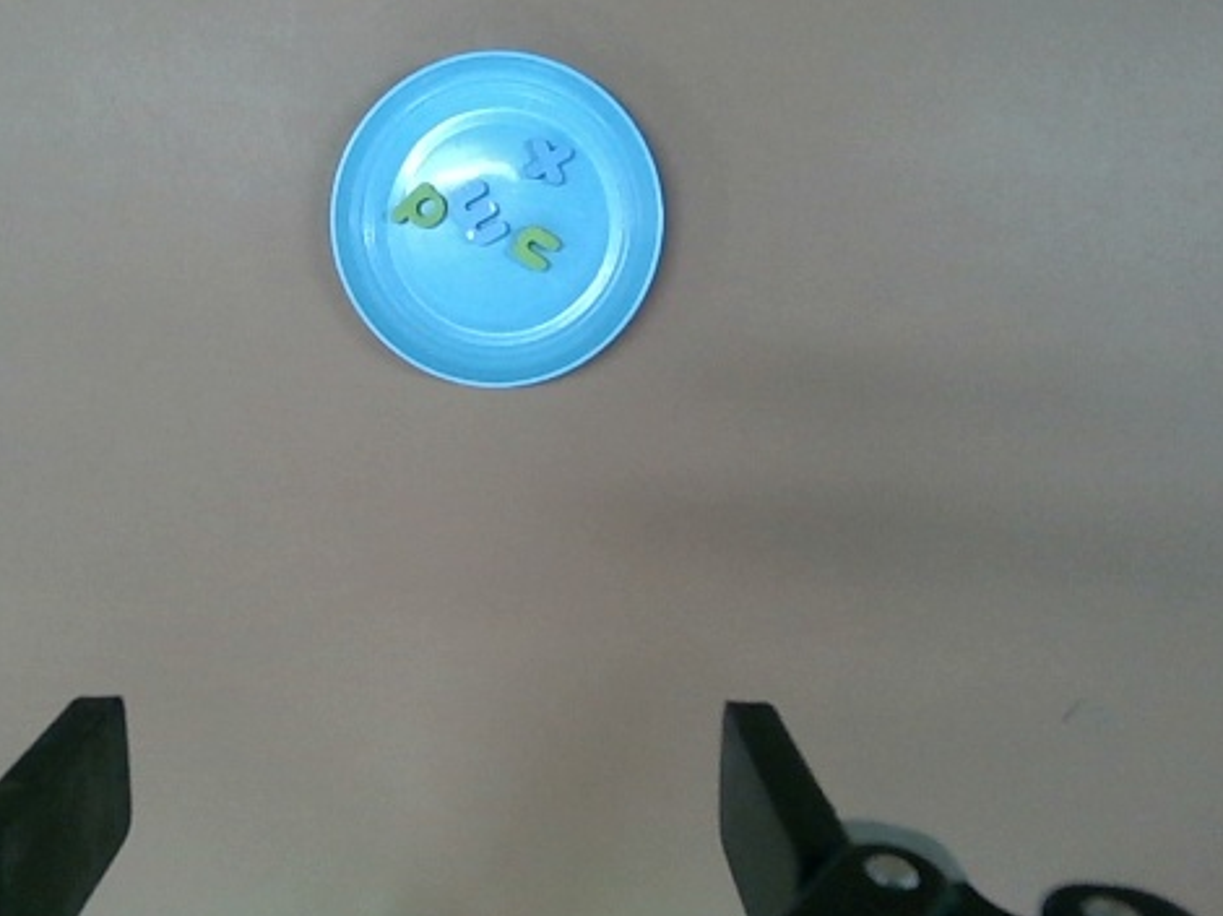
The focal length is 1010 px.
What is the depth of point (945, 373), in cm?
62.5
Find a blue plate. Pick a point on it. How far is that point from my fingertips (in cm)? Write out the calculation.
Where the fingertips would meet: at (423, 759), depth ~ 16.4 cm
Blue plate: at (498, 199), depth ~ 61.6 cm
Ahead = object depth - fingertip depth = 61.6 - 16.4 = 45.2 cm
Right of the fingertips ~ 1.7 cm
Down from the fingertips ~ -17.1 cm
Distance = sqrt(ahead**2 + right**2 + down**2) = sqrt(45.2**2 + 1.7**2 + (-17.1)**2) = 48.4 cm
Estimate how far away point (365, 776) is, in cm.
68.5
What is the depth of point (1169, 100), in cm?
59.3
